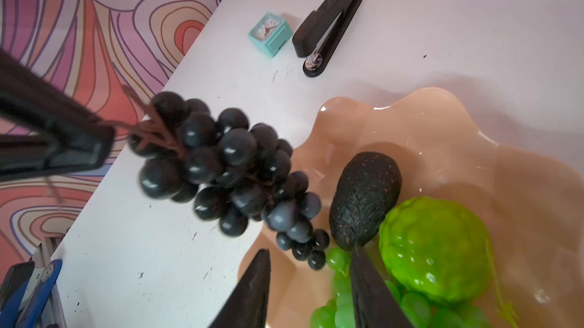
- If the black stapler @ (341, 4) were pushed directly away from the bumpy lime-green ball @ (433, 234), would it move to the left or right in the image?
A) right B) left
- B
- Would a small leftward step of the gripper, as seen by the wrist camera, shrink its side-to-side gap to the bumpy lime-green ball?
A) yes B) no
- B
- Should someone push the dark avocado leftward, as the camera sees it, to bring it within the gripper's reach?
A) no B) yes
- B
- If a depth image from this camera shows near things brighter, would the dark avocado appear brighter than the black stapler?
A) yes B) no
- A
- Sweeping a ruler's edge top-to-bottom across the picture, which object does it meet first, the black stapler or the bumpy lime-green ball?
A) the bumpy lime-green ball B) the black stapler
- B
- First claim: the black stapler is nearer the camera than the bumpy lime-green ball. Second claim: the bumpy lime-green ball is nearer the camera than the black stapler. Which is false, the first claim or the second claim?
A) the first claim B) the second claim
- A
